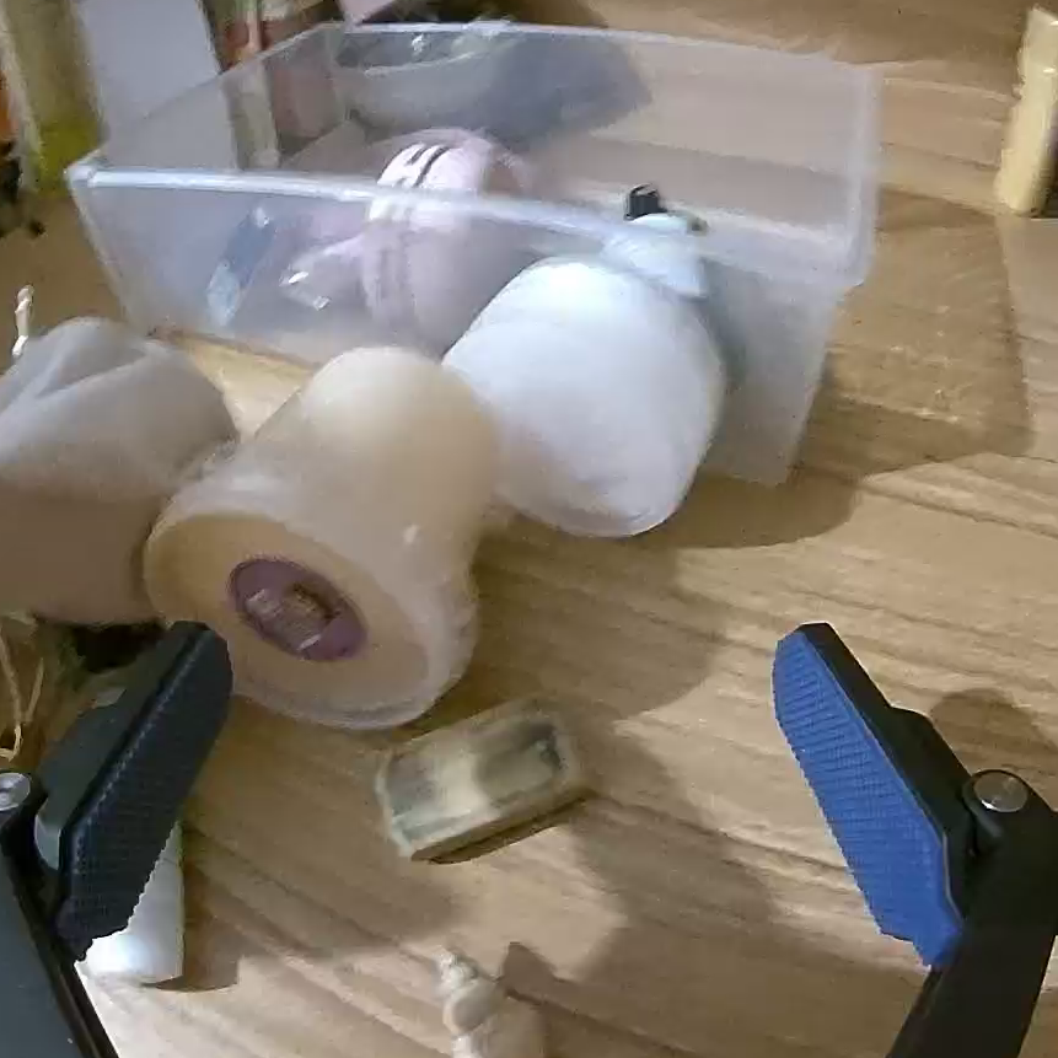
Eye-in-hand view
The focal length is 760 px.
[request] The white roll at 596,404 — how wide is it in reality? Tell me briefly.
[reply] About 6.2 cm.
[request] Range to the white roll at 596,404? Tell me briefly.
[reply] Around 16.4 cm.
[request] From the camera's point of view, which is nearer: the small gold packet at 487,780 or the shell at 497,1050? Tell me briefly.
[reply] The shell is closest.
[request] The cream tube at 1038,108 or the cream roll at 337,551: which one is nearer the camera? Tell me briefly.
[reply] Should be the cream roll.
